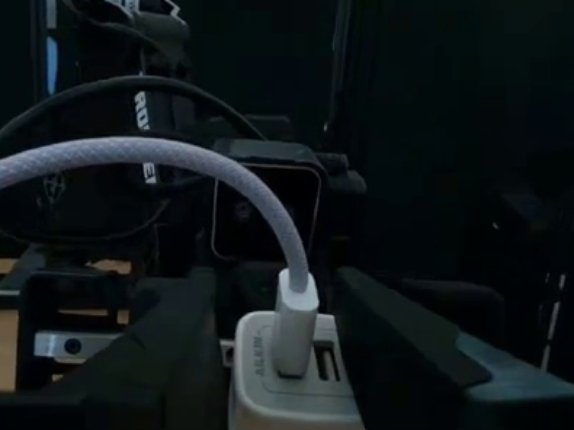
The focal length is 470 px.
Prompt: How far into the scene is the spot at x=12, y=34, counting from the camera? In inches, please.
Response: 37.2 in

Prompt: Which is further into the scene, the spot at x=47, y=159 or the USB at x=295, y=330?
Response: the USB at x=295, y=330

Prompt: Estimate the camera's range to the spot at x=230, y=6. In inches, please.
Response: 41.2 in

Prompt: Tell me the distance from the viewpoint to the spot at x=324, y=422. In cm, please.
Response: 9.3 cm

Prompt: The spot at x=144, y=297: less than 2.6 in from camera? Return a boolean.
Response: false

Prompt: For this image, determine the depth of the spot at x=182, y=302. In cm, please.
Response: 8.3 cm

